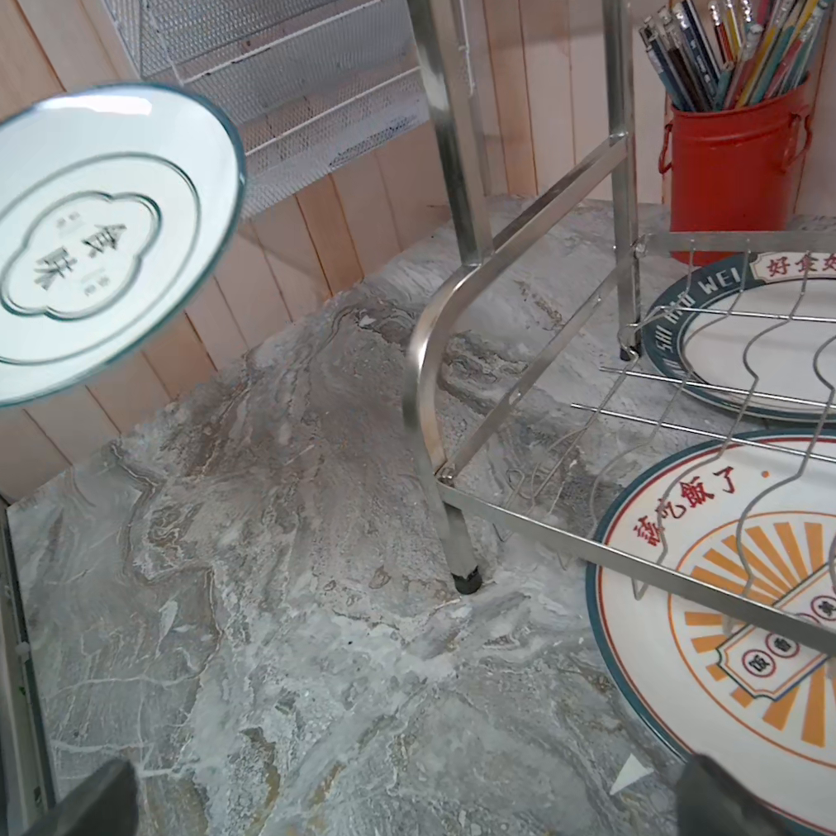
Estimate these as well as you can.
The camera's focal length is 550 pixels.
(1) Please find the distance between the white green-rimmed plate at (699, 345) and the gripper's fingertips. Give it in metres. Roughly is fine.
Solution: Around 0.40 metres, I'd say.
